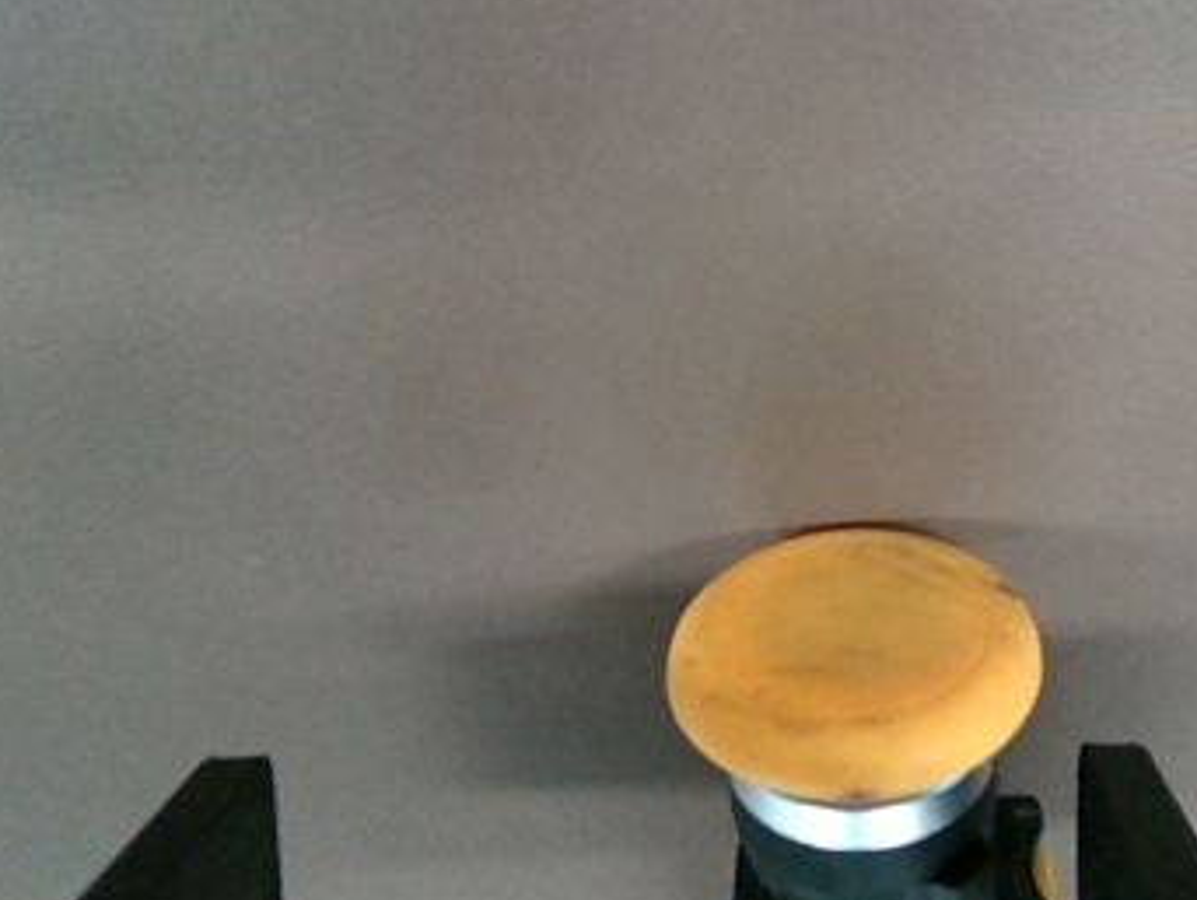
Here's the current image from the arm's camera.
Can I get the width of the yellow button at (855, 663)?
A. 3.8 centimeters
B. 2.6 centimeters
A
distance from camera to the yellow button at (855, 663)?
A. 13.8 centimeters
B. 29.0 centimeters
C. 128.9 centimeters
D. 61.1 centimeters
A
